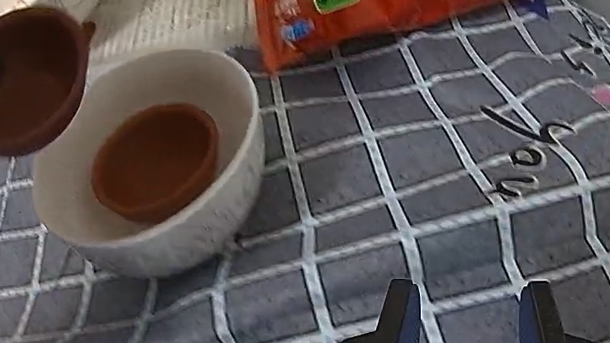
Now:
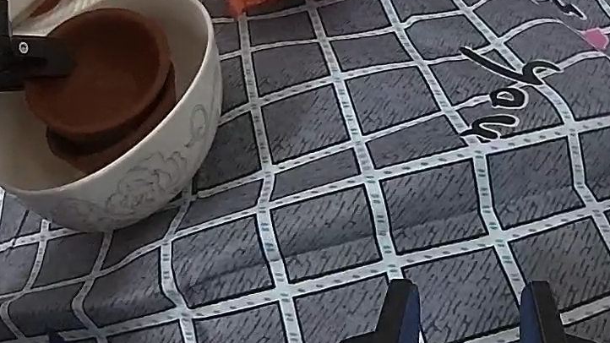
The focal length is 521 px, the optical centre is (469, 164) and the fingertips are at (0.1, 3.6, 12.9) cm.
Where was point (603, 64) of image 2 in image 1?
out of view
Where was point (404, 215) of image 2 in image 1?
[436, 267]
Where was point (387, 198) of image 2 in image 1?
[422, 252]
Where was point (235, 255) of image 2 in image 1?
[284, 303]
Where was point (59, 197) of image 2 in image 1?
[117, 249]
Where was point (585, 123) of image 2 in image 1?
[596, 182]
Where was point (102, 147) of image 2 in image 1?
[152, 199]
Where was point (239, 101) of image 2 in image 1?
[276, 155]
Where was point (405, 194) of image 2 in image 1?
[438, 248]
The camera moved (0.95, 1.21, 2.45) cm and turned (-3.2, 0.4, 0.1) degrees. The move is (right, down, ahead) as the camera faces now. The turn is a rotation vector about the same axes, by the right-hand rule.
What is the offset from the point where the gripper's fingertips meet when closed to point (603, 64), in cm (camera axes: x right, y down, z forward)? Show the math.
Same point in image 1: out of view, so can't triangulate
Depth ~ 24.0 cm
Right of the camera ~ 6.4 cm
Down from the camera ~ -4.8 cm
From the fingertips = (right, down, depth) - fingertips = (6.4, -4.8, 24.0) - (0.1, 3.6, 12.9) = (6.3, -8.4, 11.1) cm
Is that point where the fingertips would close? no
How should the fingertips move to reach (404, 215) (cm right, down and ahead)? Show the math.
Same point in image 1: (436, 267)
Lens distortion: small
Corrected for the turn = (436, 267) rotated by (3.2, -0.4, -0.1) degrees = (433, 237)
Disparity in x = 433 - 404 = 29 px
Pixels from centre = 433 - 469 = -36 px
Depth = (focal length * move right - pixels from centre * move ahead) / disparity = (521 * 0.95 - (-36) * 2.45) / 29 = (494.95 - (-88.2)) / 29 = 583.15 / 29 = 20.1 cm
Right of the camera = (x - centre x) * depth / focal length = (404 - 469) * 20.1 / 521 = -2.5 cm
Down from the camera = (y - centre y) * depth / focal length = (215 - 164) * 20.1 / 521 = 2.0 cm
From the fingertips = (right, down, depth) - fingertips = (-2.5, 2.0, 20.1) - (0.1, 3.6, 12.9) = (-2.6, -1.6, 7.2) cm
Is that point where the fingertips would close? no
